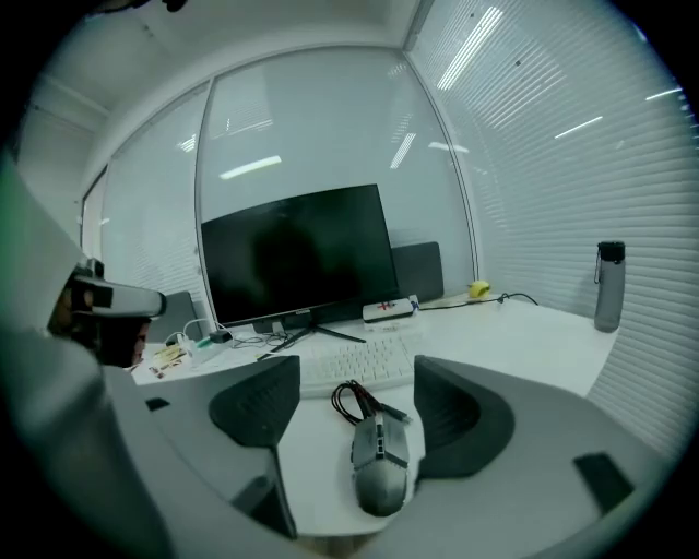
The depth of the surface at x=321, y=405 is 0.253 meters.
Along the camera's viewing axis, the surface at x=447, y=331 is 0.417 meters out.
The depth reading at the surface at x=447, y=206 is 0.668 meters.
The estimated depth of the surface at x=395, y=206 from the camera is 0.653 meters.
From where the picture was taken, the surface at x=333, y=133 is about 0.597 meters away.
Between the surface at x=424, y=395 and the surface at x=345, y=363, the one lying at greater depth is the surface at x=345, y=363.
